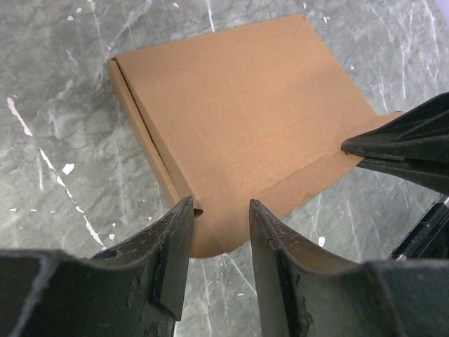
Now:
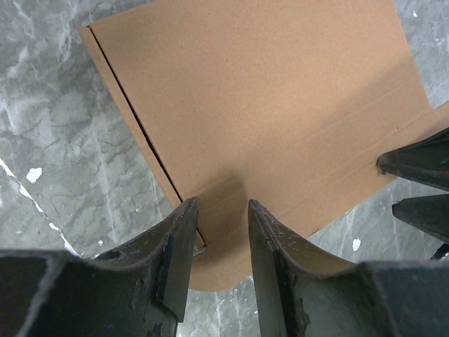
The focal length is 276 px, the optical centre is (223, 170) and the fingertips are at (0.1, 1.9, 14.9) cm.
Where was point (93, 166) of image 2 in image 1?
[112, 165]
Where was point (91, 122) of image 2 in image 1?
[113, 132]
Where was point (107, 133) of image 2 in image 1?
[124, 141]
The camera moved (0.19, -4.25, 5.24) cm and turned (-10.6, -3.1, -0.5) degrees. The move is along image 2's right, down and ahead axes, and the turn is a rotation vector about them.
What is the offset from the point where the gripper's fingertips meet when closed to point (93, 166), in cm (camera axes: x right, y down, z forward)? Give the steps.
In image 1: (112, 165)
Lens distortion: small
With the camera's turn undone = (112, 165) rotated by (10.6, 3.1, 0.5) degrees = (127, 113)
Disparity in y = 113 - 166 = -53 px
Pixels from centre = 113 - 170 = -57 px
Depth = (focal length · move down - pixels from centre · move ahead) / disparity = (276 · (-4.25) - (-57) · 5.24) / (-53) = (-1173 - (-298.68)) / (-53) = -874.32 / (-53) = 16.5 cm
Right of the camera = (x - centre x) · depth / focal length = (93 - 223) · 16.5 / 276 = -7.8 cm
Down from the camera = (y - centre y) · depth / focal length = (166 - 170) · 16.5 / 276 = -0.2 cm
From the fingertips = (right, down, depth) - fingertips = (-7.8, -0.2, 16.5) - (0.1, 1.9, 14.9) = (-7.9, -2.1, 1.6) cm
Between the fingers? no
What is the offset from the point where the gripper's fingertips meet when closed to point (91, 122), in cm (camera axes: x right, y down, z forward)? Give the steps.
In image 1: (113, 132)
Lens distortion: small
With the camera's turn undone = (113, 132) rotated by (10.6, 3.1, 0.5) degrees = (126, 78)
Disparity in y = 78 - 122 = -44 px
Pixels from centre = 78 - 170 = -92 px
Depth = (focal length · move down - pixels from centre · move ahead) / disparity = (276 · (-4.25) - (-92) · 5.24) / (-44) = (-1173 - (-482.08)) / (-44) = -690.92 / (-44) = 15.7 cm
Right of the camera = (x - centre x) · depth / focal length = (91 - 223) · 15.7 / 276 = -7.5 cm
Down from the camera = (y - centre y) · depth / focal length = (122 - 170) · 15.7 / 276 = -2.7 cm
From the fingertips = (right, down, depth) - fingertips = (-7.5, -2.7, 15.7) - (0.1, 1.9, 14.9) = (-7.6, -4.6, 0.8) cm
Between the fingers? no
